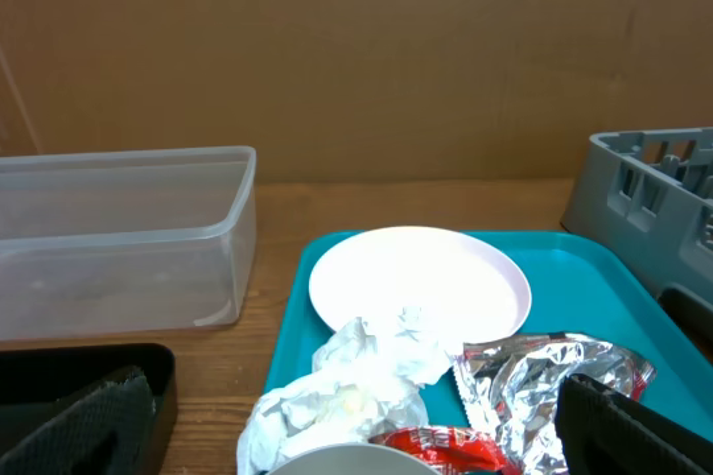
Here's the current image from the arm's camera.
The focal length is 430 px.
the red wrapper lateral side relative to the gripper: right
Up or down in image to aim the fingers at the red wrapper: down
fingertip advance needed to reach the red wrapper (m): 0.090
